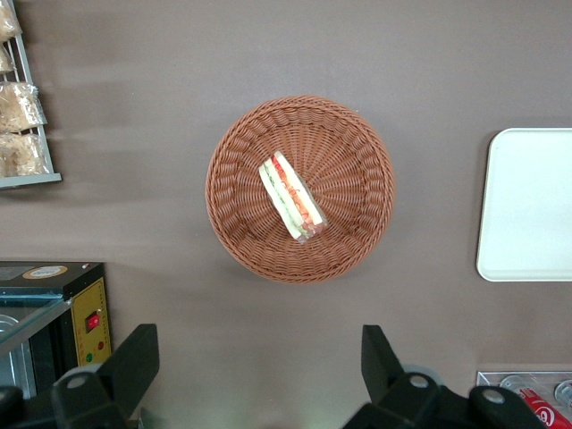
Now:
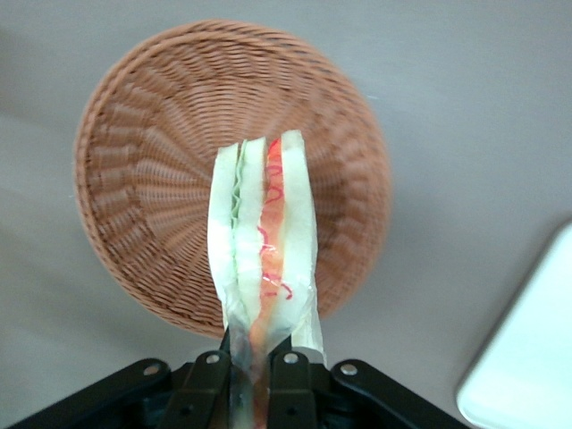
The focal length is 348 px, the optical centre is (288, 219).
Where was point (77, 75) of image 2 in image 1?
[184, 160]
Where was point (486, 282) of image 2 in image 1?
[462, 190]
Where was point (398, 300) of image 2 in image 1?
[416, 221]
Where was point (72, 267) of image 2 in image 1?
[209, 281]
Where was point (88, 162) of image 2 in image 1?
[215, 203]
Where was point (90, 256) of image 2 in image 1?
[219, 268]
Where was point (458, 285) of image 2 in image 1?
[447, 198]
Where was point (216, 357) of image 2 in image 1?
on the gripper
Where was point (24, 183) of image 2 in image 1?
[166, 237]
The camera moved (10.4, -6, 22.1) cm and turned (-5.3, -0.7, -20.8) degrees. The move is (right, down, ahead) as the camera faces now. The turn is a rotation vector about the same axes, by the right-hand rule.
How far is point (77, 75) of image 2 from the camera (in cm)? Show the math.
Same point in image 1: (184, 160)
Lens distortion: small
With the camera's turn undone = (184, 160) rotated by (5.3, 0.7, 20.8) degrees = (220, 94)
Parallax in x = 220 − 77 = 143 px
Pixels from centre = 220 − 288 = -68 px
Depth = (focal length × move right − pixels from centre × move ahead) / parallax = (348 × 10.4 − (-68) × 22.1) / 143 = (3619.2 − (-1502.8)) / 143 = 5122 / 143 = 35.8 cm
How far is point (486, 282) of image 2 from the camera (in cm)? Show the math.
Same point in image 1: (462, 190)
Lens distortion: small
With the camera's turn undone = (462, 190) rotated by (5.3, 0.7, 20.8) degrees = (473, 223)
Parallax in y = 223 − 282 = -59 px
Pixels from centre = 223 − 219 = 4 px
Depth = (focal length × move down − pixels from centre × move ahead) / parallax = (348 × (-6) − 4 × 22.1) / (-59) = (-2088 − 88.4) / (-59) = -2176.4 / (-59) = 36.9 cm
